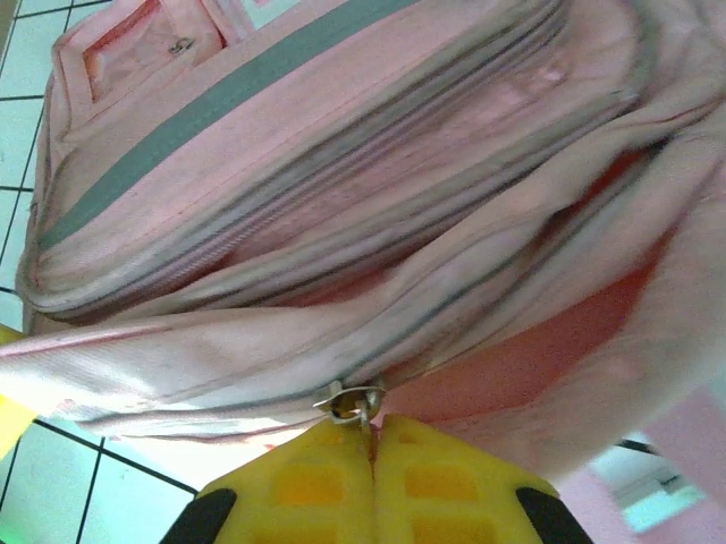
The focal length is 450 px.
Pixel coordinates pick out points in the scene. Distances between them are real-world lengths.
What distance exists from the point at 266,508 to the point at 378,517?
0.050ft

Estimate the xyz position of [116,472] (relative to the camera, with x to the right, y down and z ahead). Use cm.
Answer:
(-18.4, 14.6, 33.2)

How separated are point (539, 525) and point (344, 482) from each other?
2.8 centimetres

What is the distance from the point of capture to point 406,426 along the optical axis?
0.274 feet

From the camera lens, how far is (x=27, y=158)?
0.451m

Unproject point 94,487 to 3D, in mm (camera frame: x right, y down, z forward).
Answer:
(-204, 161, 337)

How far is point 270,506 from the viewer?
6.1 cm

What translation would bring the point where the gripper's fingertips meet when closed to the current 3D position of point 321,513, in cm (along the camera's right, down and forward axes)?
(-0.8, -0.3, -3.4)

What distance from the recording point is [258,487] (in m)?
0.064

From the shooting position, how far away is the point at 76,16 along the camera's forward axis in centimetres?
46.0

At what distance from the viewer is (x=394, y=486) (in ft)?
0.210

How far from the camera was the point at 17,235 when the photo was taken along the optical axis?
1.426ft

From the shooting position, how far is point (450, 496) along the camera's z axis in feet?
0.231

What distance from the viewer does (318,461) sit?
7.2 cm

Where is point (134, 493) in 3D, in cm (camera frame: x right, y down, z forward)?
(-16.5, 15.7, 32.1)

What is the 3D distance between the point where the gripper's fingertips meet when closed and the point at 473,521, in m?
0.038

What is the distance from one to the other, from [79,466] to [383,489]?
38.1cm

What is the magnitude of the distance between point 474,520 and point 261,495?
0.029 meters

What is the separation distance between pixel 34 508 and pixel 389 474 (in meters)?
0.427
